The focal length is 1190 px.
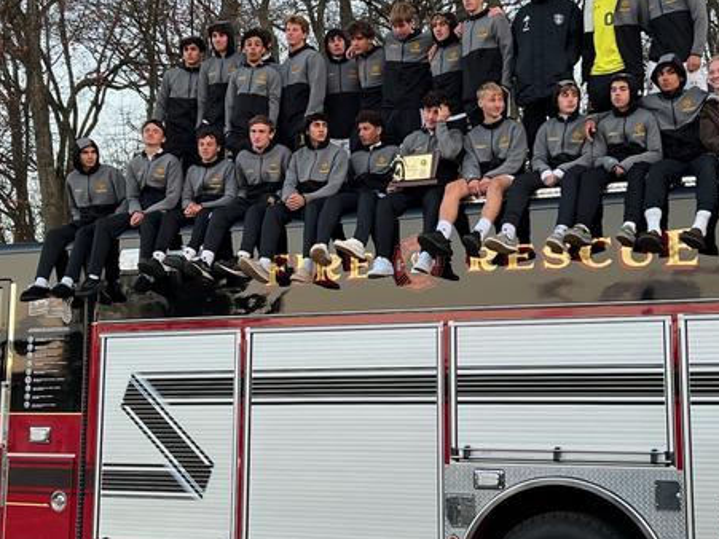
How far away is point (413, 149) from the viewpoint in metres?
9.04

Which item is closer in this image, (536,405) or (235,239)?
(536,405)

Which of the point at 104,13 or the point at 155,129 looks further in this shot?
the point at 104,13

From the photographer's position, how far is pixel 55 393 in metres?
9.22

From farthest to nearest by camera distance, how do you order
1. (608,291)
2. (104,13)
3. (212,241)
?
(104,13) → (212,241) → (608,291)

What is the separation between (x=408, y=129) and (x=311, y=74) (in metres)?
1.16

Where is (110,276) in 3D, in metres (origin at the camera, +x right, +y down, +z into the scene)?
(-1.92, 0.05, 9.22)

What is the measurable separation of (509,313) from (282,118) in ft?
11.8

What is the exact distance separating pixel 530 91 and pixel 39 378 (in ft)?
14.5

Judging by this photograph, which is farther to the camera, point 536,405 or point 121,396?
point 121,396

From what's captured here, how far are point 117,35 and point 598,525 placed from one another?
61.5 ft

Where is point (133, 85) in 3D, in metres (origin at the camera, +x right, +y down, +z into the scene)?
(-4.62, -3.76, 24.31)

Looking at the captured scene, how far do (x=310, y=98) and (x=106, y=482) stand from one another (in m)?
3.72

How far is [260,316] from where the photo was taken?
8.53 m

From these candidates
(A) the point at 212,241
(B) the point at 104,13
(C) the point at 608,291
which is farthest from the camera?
(B) the point at 104,13

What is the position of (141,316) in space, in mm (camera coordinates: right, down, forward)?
(-1646, 353, 9011)

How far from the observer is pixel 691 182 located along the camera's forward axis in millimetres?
7352

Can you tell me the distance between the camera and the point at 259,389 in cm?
843

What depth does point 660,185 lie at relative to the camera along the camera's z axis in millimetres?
7331

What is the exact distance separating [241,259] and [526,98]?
2.61 meters

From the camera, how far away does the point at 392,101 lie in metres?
10.1

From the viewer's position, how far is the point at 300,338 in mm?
8332

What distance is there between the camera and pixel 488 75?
961 cm
